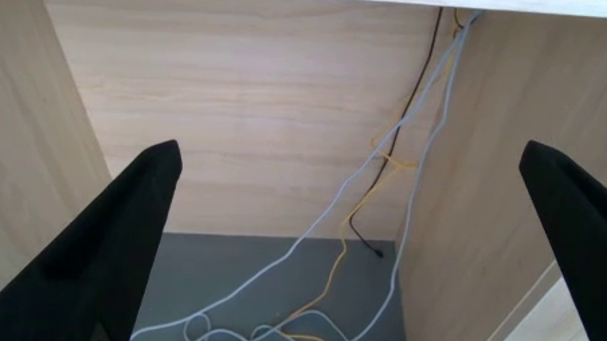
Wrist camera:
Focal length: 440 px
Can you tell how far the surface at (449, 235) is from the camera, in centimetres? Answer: 77.1 cm
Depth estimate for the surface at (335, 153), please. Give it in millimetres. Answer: 967 mm
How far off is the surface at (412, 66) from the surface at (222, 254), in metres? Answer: 0.671 m
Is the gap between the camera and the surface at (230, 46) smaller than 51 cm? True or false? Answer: false
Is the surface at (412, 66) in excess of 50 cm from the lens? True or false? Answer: true
